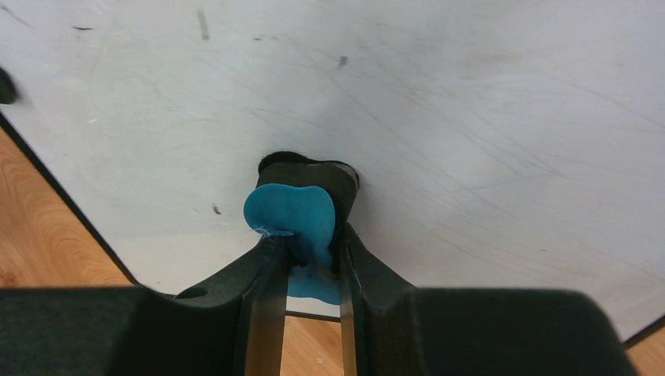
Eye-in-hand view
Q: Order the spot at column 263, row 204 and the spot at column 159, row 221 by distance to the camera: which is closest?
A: the spot at column 263, row 204
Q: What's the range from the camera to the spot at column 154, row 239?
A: roughly 6.9 inches
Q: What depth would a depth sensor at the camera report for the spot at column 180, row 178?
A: roughly 5.4 inches
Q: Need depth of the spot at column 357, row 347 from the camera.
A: roughly 2.6 inches
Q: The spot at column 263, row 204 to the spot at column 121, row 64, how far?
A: roughly 2.5 inches
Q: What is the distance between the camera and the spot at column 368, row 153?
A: roughly 4.4 inches
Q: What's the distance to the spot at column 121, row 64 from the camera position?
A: roughly 4.1 inches
